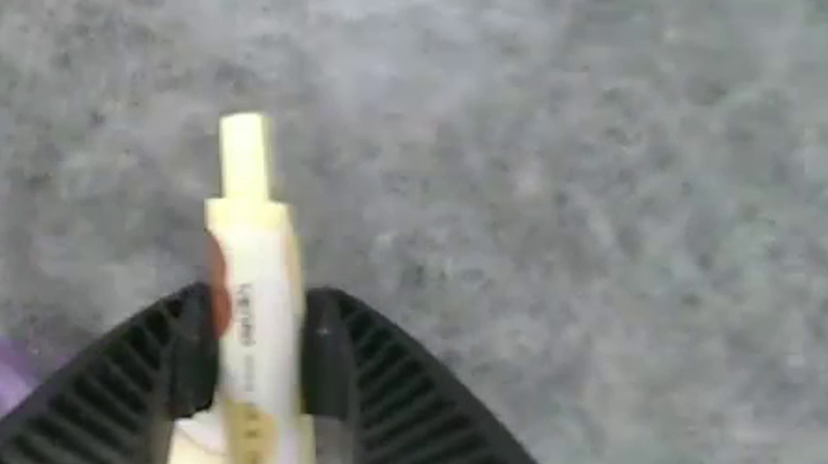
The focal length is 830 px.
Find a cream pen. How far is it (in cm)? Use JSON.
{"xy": [258, 296], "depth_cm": 11.5}
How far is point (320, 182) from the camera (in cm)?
12.1
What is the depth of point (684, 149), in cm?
11.8
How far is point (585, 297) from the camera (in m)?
0.120
